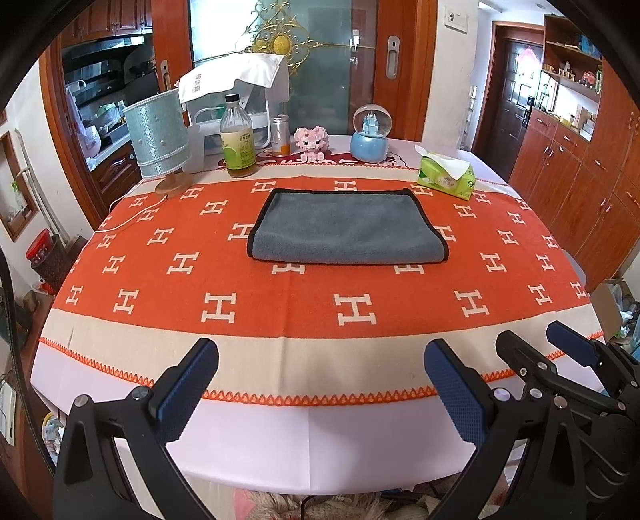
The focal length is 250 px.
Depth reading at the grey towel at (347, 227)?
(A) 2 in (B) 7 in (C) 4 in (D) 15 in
D
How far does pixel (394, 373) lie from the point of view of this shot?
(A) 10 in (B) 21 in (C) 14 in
A
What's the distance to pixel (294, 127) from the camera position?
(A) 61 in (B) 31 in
B
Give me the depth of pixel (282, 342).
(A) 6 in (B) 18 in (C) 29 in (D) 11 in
D
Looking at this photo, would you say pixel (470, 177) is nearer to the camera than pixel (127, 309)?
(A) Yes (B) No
B
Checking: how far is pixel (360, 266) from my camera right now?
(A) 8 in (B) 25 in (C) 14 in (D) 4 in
C
